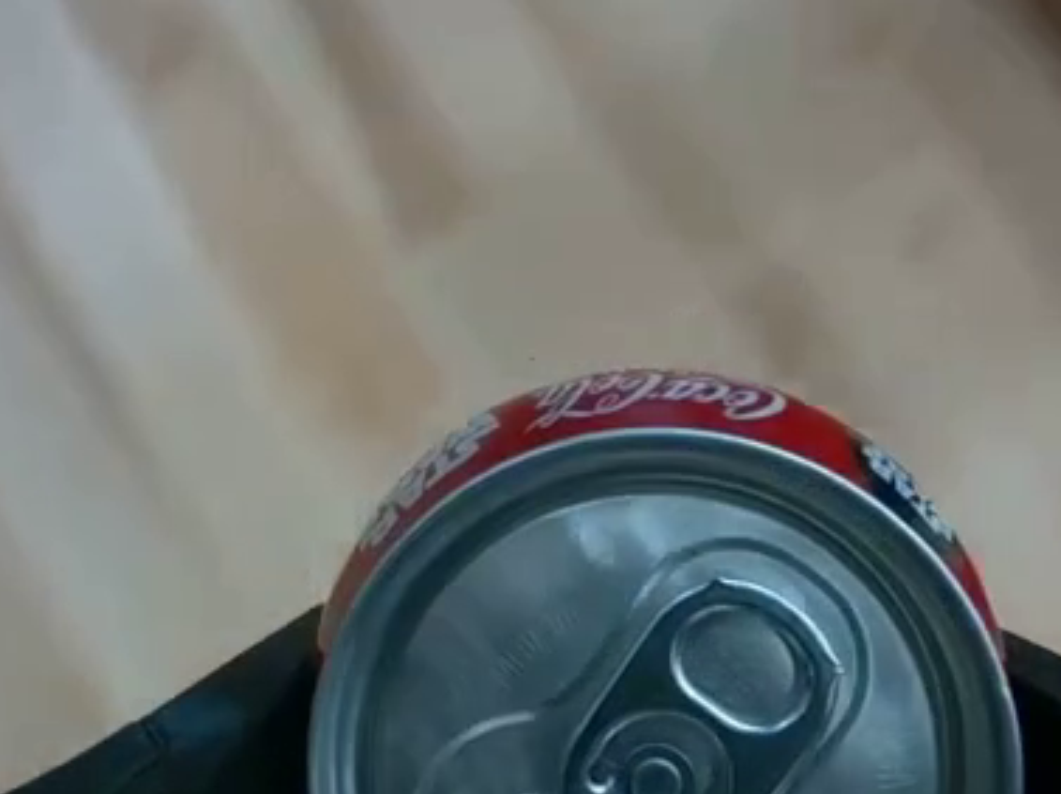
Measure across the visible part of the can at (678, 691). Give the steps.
True size ≈ 5.5 cm
Endpoints: (319, 691), (1006, 691)
Apparent size = 1006 − 319 = 687 px
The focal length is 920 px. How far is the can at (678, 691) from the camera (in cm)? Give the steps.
Distance = focal length × true size ÷ apparent size = 920 × 5.5 ÷ 687 = 7.4 cm
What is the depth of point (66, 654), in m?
0.270
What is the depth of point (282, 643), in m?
0.094
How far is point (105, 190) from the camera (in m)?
0.299
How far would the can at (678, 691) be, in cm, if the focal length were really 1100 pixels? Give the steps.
Distance = focal length × true size ÷ apparent size = 1100 × 5.5 ÷ 687 = 8.8 cm
